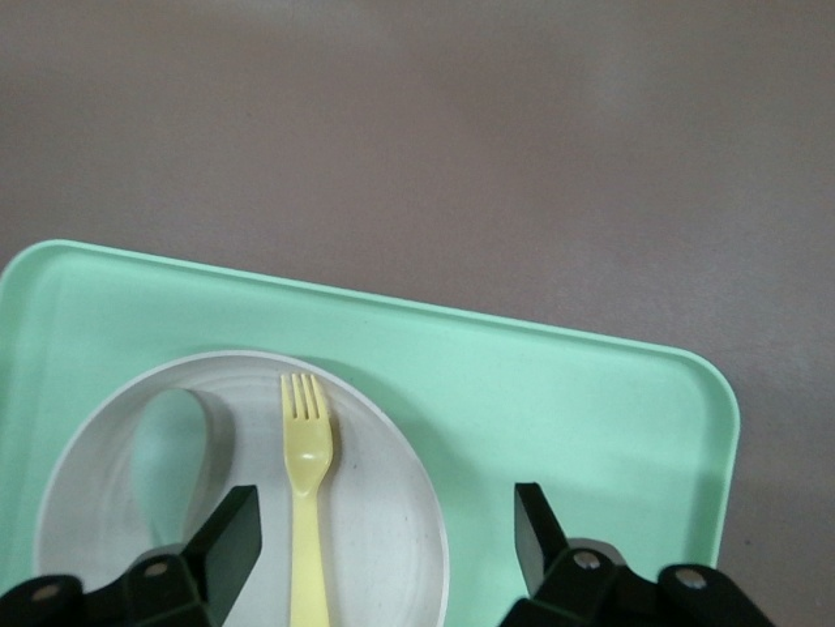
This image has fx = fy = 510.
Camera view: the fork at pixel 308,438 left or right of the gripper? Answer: left
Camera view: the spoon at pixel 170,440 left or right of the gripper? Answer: left
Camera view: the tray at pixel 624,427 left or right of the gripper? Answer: right
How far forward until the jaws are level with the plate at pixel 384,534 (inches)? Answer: 3.3 in
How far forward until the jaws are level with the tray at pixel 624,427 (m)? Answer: 0.083 m
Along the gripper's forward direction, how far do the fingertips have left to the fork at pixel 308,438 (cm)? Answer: 7.7 cm
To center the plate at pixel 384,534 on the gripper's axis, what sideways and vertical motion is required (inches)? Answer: 0.3 in left; 2.4 in down
